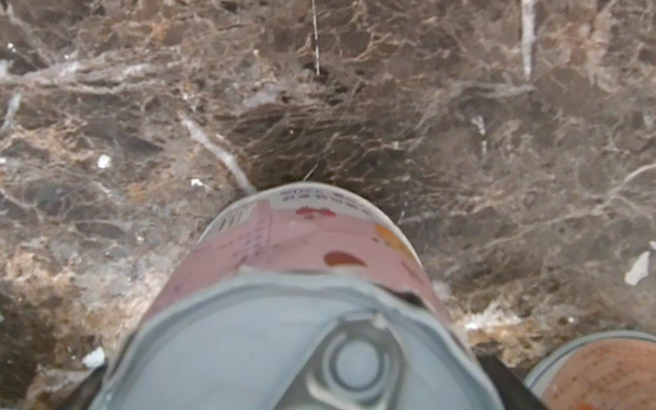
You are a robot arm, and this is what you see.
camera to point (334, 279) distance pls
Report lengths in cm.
Depth: 7.1 centimeters.

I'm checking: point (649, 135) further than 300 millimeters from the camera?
no

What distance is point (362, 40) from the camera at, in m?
0.128 meters or so.

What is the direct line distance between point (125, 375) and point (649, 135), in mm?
Best guess: 155 millimeters.

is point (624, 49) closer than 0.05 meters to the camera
no

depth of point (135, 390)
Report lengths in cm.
It's about 6.9 centimeters away.

